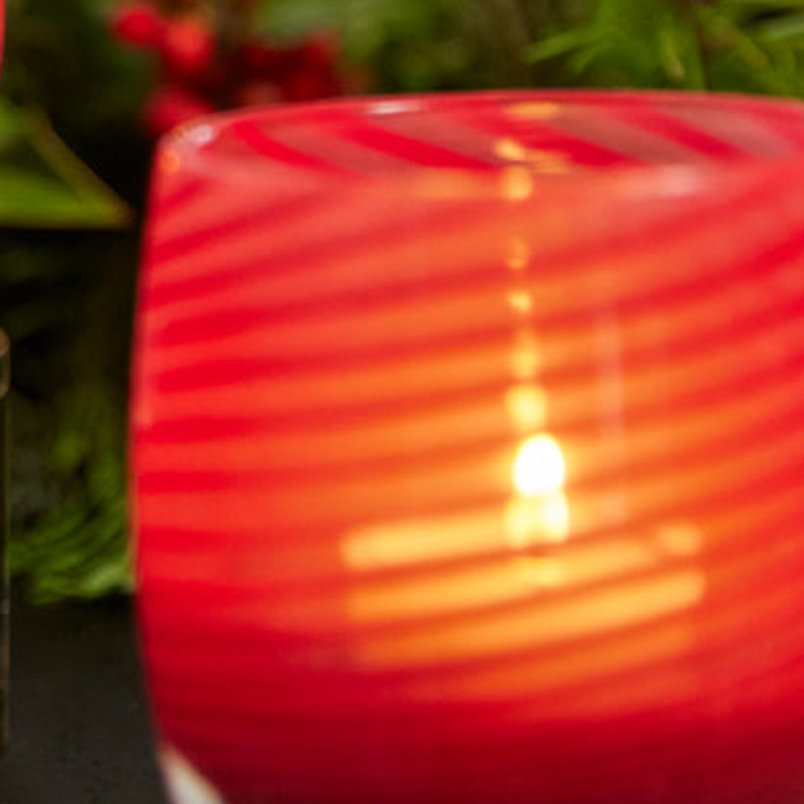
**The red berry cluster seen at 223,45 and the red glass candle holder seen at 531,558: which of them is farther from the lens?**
the red berry cluster

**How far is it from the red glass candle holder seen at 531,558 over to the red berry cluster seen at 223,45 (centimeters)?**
around 22.0 centimeters

